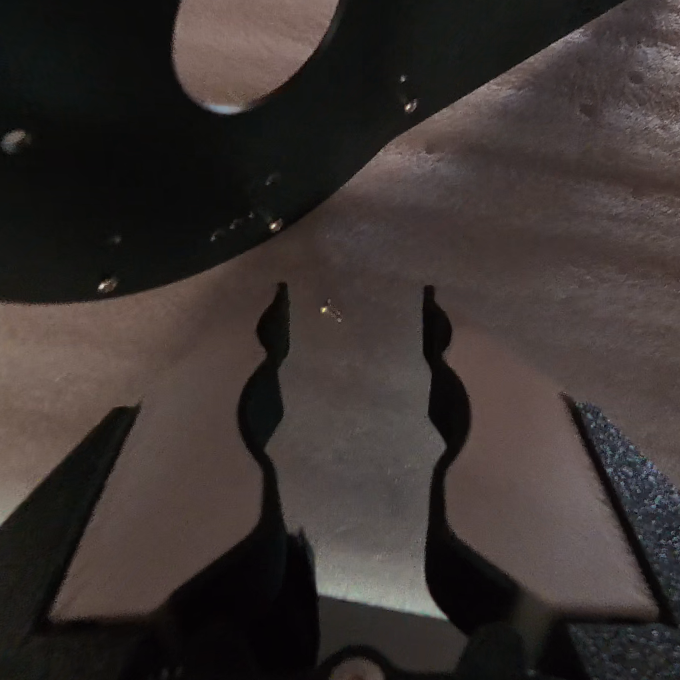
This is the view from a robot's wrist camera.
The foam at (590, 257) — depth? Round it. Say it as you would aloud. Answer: seven inches
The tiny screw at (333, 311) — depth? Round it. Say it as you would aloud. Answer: seven inches
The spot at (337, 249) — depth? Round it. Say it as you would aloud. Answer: seven inches
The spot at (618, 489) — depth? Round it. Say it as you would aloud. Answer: three inches
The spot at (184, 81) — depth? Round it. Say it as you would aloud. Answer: eight inches
